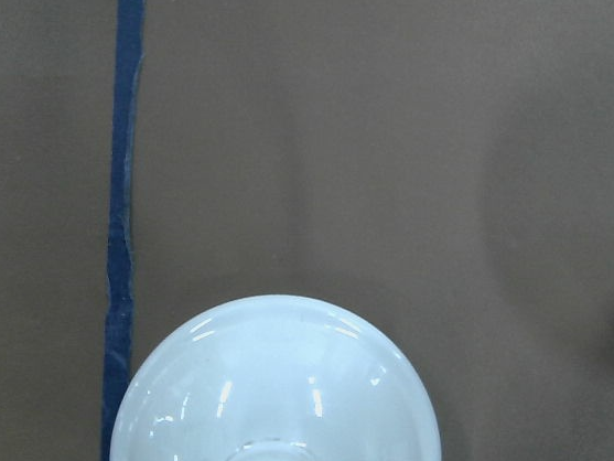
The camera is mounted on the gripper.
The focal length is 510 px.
From the point at 286,160, how far is the point at 51,70?
a. 4.1 centimetres b. 8.9 centimetres
b
Guess how far the point at 286,160 is from the lens.
a. 18.1 centimetres b. 34.1 centimetres
a
Please give distance of the point at 110,131 from the point at 462,333.
a. 22.6 centimetres b. 14.3 centimetres
b
How far from the camera would you say the point at 419,418 is?
a. 9.1 centimetres b. 16.3 centimetres
b
What distance is the point at 408,252 from the camera at?
a. 54.8 centimetres b. 31.5 centimetres c. 18.1 centimetres d. 10.4 centimetres
c
In this picture, how far from the camera is the point at 462,333?
a. 36.0 centimetres b. 18.1 centimetres
b
